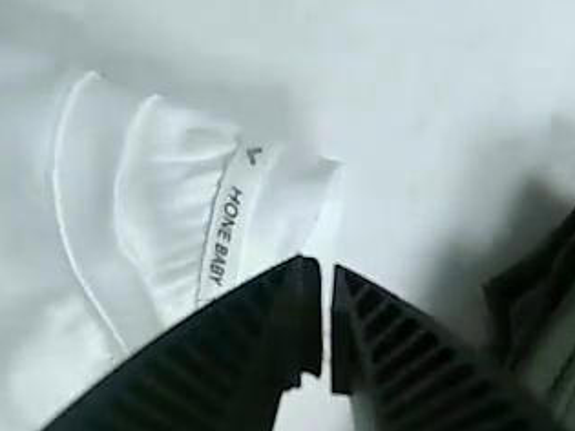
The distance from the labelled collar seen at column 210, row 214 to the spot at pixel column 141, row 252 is 2.8 cm.
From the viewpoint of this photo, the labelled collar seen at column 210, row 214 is 23.2 cm away.
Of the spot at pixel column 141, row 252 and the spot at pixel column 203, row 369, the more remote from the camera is the spot at pixel column 141, row 252.
